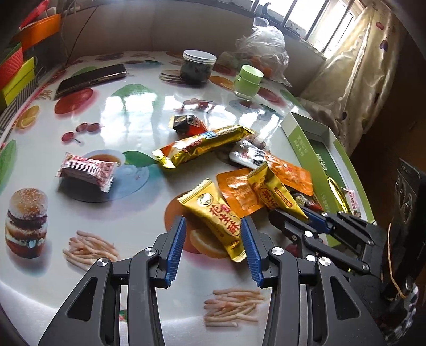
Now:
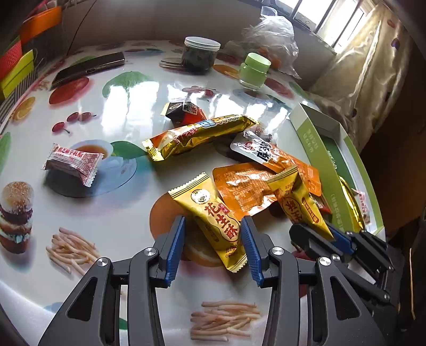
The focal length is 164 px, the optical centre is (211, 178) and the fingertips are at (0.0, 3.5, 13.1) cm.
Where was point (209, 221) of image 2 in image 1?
[213, 220]
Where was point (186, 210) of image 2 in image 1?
[193, 212]
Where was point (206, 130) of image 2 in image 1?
[209, 140]
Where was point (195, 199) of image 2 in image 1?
[200, 203]
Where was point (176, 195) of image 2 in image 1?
[185, 201]
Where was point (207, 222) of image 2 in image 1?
[212, 221]
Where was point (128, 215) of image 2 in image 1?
[144, 217]
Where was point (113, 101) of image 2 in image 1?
[120, 113]
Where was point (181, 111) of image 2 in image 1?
[186, 124]
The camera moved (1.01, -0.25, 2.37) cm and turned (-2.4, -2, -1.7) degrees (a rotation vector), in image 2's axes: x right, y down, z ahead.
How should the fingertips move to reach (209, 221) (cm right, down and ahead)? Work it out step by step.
Same point in image 1: (213, 220)
Lens distortion: small
Corrected for the turn = (213, 220) rotated by (2.4, 2, 1.7) degrees = (218, 213)
Parallax in x = 218 - 209 = 9 px, too small to triangulate
Depth: about 11.9 cm
Right of the camera = (x - centre x) * depth / focal length = (209 - 211) * 11.9 / 164 = -0.1 cm
Down from the camera = (y - centre y) * depth / focal length = (221 - 178) * 11.9 / 164 = 3.1 cm
From the fingertips = (right, down, depth) - fingertips = (-0.1, 3.1, 11.9) - (0.0, 3.5, 13.1) = (-0.1, -0.4, -1.2) cm
If I closed now, would that point be between the fingertips? yes
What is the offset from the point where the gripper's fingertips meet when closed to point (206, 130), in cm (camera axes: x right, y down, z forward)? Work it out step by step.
Same point in image 1: (209, 140)
Lens distortion: small
Corrected for the turn = (209, 140) rotated by (2.4, 2, 1.7) degrees = (216, 133)
Parallax in x = 216 - 206 = 10 px
Pixels from centre = 216 - 211 = 5 px
Depth = (focal length * move right - pixels from centre * move ahead) / parallax = (164 * 1.01 - 5 * 2.37) / 10 = (165.64 - 11.85) / 10 = 153.79 / 10 = 15.4 cm
Right of the camera: about -0.5 cm
Down from the camera: about -4.7 cm
From the fingertips = (right, down, depth) - fingertips = (-0.5, -4.7, 15.4) - (0.0, 3.5, 13.1) = (-0.5, -8.2, 2.3) cm
If I closed now, would that point be between the fingertips? no
